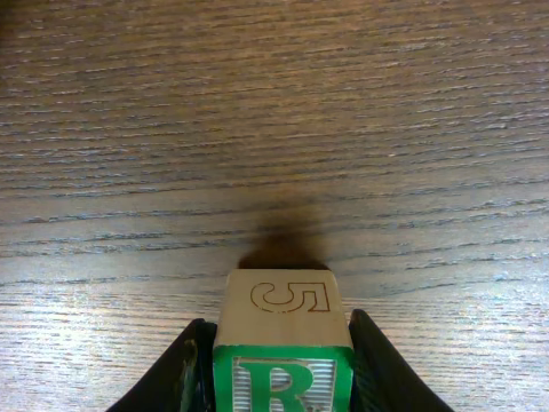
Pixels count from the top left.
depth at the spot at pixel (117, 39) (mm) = 90
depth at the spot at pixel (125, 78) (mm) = 94
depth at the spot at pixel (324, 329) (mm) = 84
